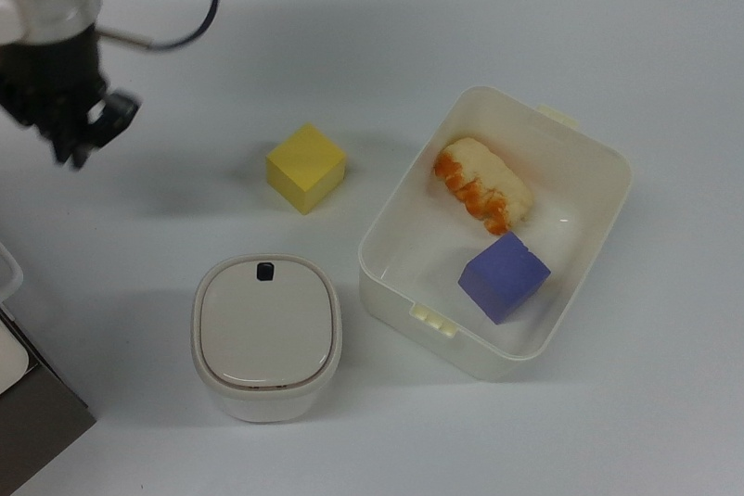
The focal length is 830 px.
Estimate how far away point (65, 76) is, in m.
0.595
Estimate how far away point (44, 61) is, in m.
0.576
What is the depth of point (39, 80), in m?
0.592
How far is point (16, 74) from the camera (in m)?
0.592
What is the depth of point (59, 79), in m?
0.595
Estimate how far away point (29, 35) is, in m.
0.546
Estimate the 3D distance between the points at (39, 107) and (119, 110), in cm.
6.5
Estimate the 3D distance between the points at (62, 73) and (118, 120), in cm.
6.4
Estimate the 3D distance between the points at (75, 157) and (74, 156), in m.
0.003
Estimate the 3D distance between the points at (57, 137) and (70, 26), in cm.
16.7
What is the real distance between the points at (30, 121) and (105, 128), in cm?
7.6
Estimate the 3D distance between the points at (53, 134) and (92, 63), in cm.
11.2
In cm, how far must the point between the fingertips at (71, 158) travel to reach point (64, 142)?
1.9
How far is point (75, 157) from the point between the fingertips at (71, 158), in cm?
2.4
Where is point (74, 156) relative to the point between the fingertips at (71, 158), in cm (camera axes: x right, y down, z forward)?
1.0, 0.0, -2.5
